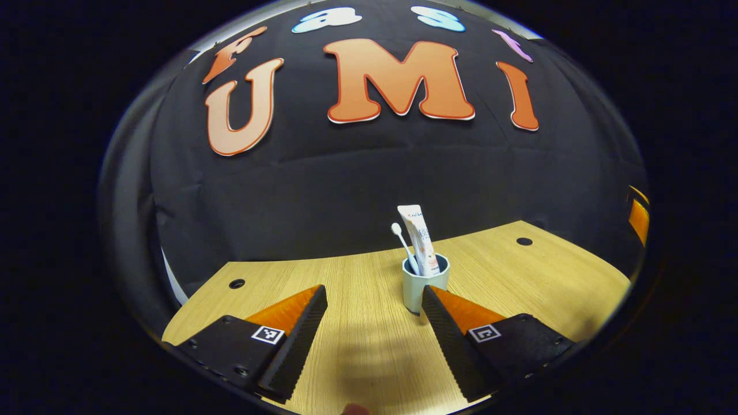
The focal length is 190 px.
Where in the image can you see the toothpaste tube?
(420, 239)

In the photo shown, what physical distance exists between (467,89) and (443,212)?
0.43m

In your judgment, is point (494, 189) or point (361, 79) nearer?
point (361, 79)

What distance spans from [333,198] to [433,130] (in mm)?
318

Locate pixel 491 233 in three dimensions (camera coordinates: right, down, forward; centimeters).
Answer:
(41.6, 8.1, 52.8)

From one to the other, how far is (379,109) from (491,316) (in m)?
0.45

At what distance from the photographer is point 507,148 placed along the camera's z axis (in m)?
0.42

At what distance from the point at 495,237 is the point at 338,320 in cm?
53.7

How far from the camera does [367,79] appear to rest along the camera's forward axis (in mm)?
331

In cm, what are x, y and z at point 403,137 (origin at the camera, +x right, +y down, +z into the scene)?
(7.9, -20.1, 39.9)

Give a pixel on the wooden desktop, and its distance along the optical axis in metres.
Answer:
(369, 346), 0.231 metres

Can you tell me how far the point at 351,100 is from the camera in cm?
35.6

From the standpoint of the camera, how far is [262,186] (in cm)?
42.5

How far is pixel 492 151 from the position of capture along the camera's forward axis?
0.44 metres

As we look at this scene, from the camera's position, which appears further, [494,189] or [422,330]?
[494,189]

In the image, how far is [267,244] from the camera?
489mm

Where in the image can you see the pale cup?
(413, 290)

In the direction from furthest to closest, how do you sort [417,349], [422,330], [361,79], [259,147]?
[259,147], [361,79], [422,330], [417,349]

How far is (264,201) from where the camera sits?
0.44m

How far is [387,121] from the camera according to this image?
0.38 m
